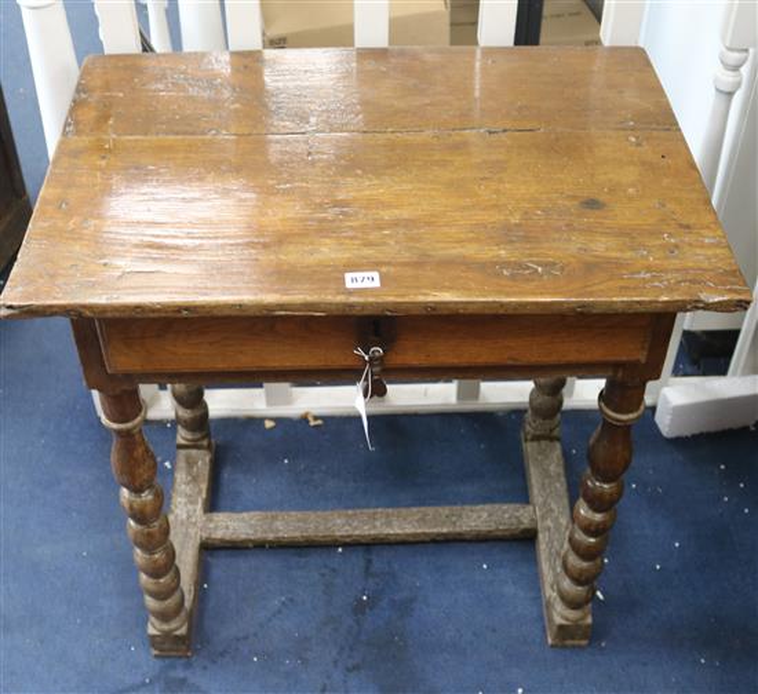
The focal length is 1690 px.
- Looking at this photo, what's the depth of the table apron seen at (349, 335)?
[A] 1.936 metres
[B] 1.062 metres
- [A]
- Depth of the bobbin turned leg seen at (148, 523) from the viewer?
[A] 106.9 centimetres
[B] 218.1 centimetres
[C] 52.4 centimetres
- [B]
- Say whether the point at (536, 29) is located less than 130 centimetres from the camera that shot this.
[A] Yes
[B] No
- [B]
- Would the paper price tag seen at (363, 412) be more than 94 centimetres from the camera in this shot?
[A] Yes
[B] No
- [A]
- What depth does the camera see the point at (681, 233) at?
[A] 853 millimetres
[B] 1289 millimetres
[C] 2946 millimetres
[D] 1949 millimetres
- [D]
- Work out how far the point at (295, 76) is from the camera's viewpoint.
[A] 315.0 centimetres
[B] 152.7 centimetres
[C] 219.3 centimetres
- [C]
